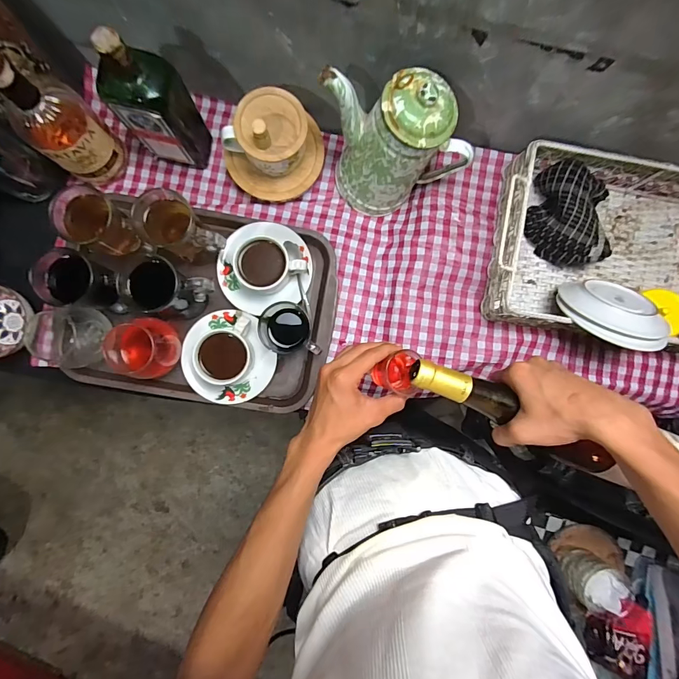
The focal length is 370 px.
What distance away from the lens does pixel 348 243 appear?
61.2cm

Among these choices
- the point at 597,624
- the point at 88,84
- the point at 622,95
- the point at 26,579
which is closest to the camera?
the point at 622,95

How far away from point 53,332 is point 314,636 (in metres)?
0.562

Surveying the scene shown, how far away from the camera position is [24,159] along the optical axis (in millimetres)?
534

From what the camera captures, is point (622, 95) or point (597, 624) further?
point (597, 624)

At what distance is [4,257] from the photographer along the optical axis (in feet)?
1.876

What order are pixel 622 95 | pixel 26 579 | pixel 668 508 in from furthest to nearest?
1. pixel 26 579
2. pixel 622 95
3. pixel 668 508

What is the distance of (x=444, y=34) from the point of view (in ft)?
1.338

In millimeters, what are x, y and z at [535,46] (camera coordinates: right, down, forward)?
(216, -323, 405)

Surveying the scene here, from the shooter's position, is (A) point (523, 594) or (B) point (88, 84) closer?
(A) point (523, 594)

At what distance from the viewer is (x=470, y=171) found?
0.587 meters

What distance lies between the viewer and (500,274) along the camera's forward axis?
54.6 cm

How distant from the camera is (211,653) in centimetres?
29.7

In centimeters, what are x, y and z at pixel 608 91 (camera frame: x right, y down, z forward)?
(32.3, -29.9, 44.2)

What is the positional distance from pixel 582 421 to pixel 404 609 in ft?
0.697

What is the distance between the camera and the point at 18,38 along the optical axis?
1.577ft

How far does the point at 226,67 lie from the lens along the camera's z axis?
516 mm

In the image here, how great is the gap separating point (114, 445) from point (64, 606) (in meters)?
0.514

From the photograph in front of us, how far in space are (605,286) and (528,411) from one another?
31.9 centimetres

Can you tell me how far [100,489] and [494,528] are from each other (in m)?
1.312

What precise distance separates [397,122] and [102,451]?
1320 mm

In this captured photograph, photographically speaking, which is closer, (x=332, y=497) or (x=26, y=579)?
(x=332, y=497)

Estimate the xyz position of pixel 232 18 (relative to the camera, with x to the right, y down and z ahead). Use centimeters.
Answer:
(-12.7, -38.2, 43.7)
